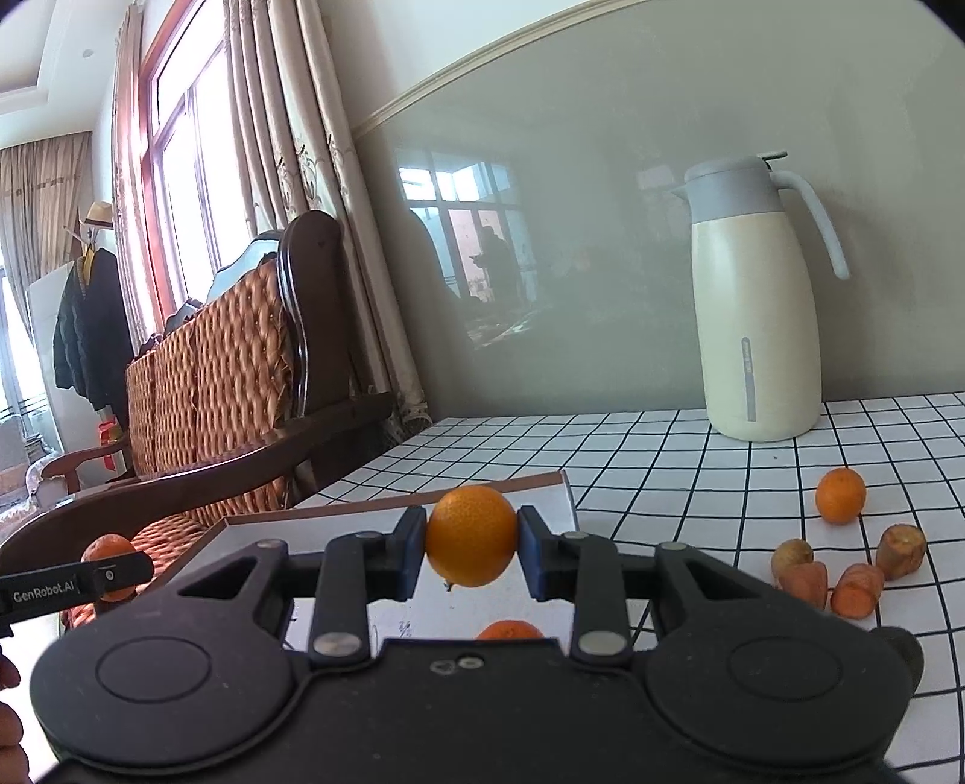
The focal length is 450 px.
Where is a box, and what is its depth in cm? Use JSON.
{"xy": [543, 489], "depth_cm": 33.3}
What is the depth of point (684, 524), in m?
0.296
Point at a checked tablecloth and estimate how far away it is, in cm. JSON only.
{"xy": [664, 459], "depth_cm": 40.4}
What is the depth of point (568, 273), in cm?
57.9
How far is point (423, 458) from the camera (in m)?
0.579
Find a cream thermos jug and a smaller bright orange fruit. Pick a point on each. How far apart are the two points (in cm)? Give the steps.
Cream thermos jug: at (757, 302), depth ≈ 33.5 cm
Smaller bright orange fruit: at (472, 537), depth ≈ 12.4 cm
Offset in the image plane ≈ 28.5 cm
Depth offset = 33.5 - 12.4 = 21.1 cm
Total distance = sqrt(offset in the image plane^2 + depth offset^2) = sqrt(28.5^2 + 21.1^2) = 35.5 cm
